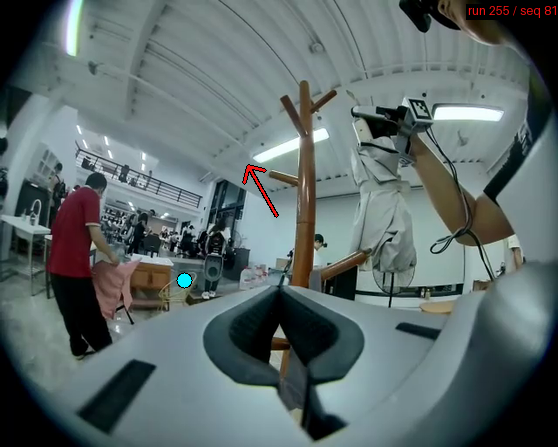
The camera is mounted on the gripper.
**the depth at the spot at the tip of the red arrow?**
3.05 meters

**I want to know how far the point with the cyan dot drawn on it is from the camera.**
2.75 meters

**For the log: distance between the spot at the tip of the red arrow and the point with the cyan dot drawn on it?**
3.29 meters

